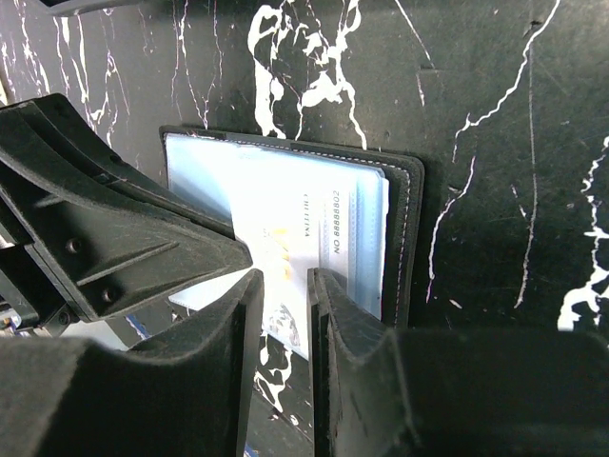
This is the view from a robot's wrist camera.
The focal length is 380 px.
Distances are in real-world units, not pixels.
Operator: Give me the direct distance from the point at (29, 259) to the point at (52, 25).
Robot: The distance is about 224 mm.
Operator: Could you estimate how much farther the point at (186, 222) is from the camera than the point at (464, 158)?
Robot: by 61 mm
Operator: How far are the point at (367, 336) and the point at (186, 222) from each other?
Robot: It comes to 119 mm.
Operator: checking depth order, the point at (367, 336) or the point at (29, 259) nearer the camera?
Robot: The point at (367, 336) is closer.
Operator: dist the point at (189, 351) to the point at (464, 158)?
Robot: Around 93 mm, point to point.
